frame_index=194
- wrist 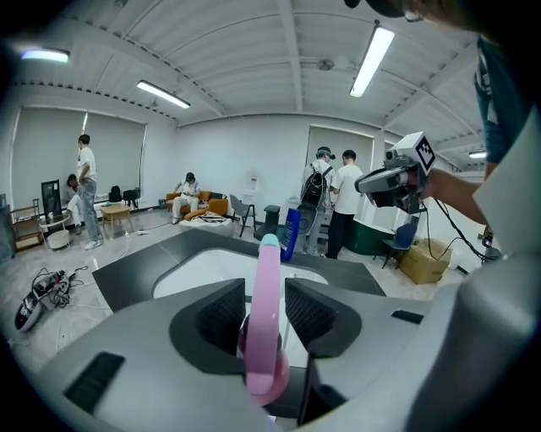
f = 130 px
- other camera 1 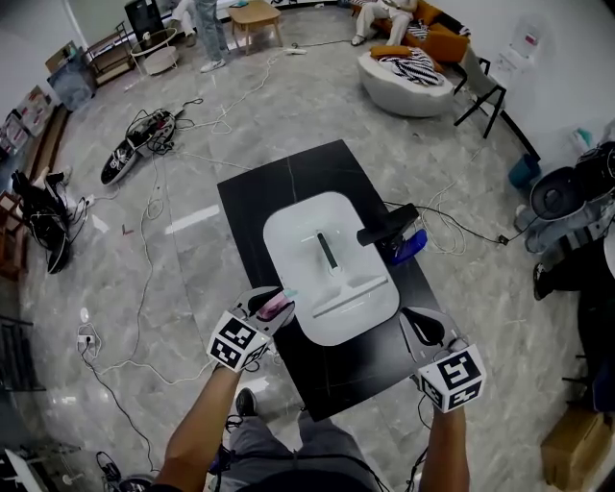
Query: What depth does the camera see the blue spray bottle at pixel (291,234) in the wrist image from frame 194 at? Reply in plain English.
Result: From the look of it, the blue spray bottle at pixel (291,234) in the wrist image from frame 194 is 0.43 m from the camera.
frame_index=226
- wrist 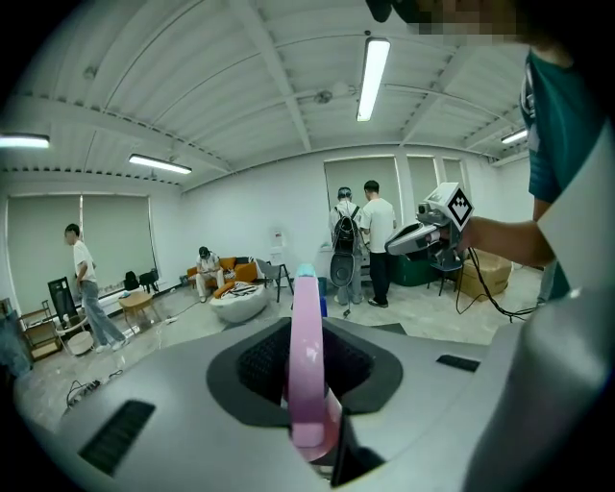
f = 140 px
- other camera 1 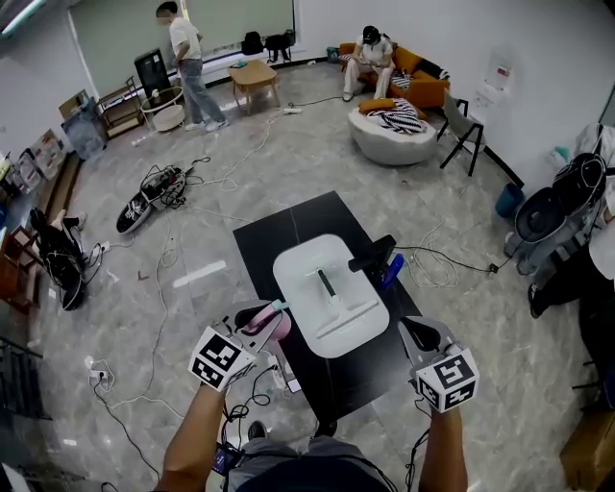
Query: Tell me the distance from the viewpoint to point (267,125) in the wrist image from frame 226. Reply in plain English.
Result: Seen from the camera, point (267,125) in the wrist image from frame 226 lies at a depth of 2.02 m.
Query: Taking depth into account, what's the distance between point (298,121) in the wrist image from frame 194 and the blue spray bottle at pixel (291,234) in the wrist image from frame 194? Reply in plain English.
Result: From point (298,121) in the wrist image from frame 194 to the blue spray bottle at pixel (291,234) in the wrist image from frame 194 it is 3.31 m.
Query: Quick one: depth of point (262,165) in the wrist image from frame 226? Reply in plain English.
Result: Measured from the camera, point (262,165) in the wrist image from frame 226 is 3.19 m away.
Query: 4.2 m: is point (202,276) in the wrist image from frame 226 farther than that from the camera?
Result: no
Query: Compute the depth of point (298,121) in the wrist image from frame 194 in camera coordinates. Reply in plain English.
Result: Point (298,121) in the wrist image from frame 194 appears at a camera distance of 2.67 m.
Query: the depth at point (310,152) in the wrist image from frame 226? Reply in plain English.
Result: The distance from the camera to point (310,152) in the wrist image from frame 226 is 2.75 m.
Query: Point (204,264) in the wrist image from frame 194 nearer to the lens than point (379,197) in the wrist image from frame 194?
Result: no
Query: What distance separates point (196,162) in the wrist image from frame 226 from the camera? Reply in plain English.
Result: The depth at point (196,162) in the wrist image from frame 226 is 2.66 m.
